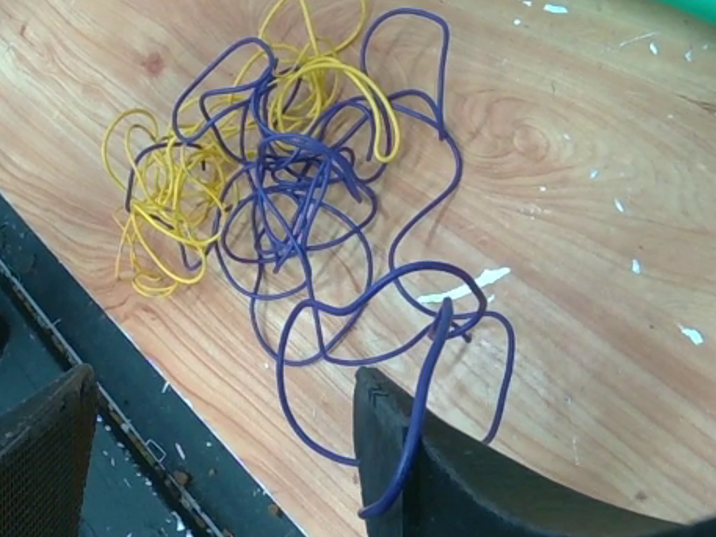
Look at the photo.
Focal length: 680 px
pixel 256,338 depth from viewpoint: 11 inches
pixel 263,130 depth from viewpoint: 11 inches
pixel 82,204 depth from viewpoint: 14 inches
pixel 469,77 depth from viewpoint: 11 inches
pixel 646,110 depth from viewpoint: 9 inches
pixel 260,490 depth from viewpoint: 11 inches
